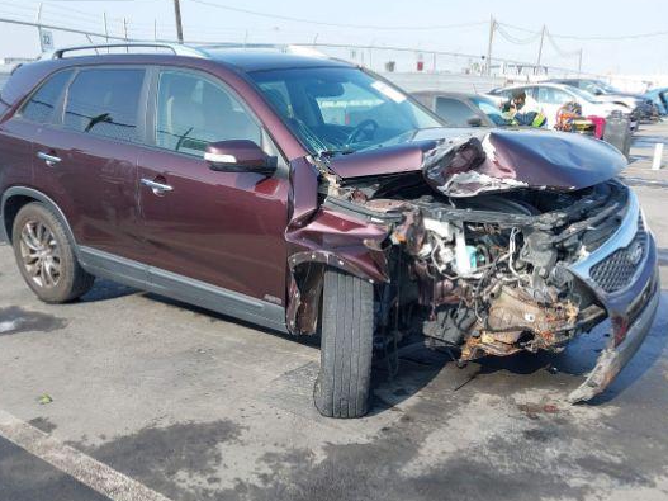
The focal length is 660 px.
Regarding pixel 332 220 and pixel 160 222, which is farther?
pixel 160 222

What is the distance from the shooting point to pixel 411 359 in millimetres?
4366

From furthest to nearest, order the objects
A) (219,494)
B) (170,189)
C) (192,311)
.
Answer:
(192,311) > (170,189) > (219,494)

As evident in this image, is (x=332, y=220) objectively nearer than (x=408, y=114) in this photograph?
Yes

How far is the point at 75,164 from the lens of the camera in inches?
187

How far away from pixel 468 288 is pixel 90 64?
11.0ft

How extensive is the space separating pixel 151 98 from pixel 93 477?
8.22 ft

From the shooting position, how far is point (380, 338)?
364 cm

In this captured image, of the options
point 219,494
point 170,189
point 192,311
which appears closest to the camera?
point 219,494

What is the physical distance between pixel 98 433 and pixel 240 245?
131 centimetres

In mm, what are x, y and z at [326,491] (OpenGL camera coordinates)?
(-34, -1084, -2967)

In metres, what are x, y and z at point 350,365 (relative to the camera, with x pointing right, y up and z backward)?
(0.08, -0.59, -3.40)

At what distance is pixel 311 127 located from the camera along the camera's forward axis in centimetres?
402

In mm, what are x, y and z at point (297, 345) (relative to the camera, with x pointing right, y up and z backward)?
(-253, -653, -4547)

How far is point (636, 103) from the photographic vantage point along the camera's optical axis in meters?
22.9

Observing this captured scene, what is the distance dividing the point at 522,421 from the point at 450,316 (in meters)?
0.70

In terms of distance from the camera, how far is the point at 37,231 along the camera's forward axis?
5.29m

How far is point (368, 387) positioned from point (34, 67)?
12.7 feet

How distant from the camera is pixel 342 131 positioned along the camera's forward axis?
13.7 ft

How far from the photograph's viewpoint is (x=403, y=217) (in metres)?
3.29

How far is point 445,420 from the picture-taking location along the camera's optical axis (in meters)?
3.60

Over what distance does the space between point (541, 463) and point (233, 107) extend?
263cm

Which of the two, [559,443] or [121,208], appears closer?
[559,443]
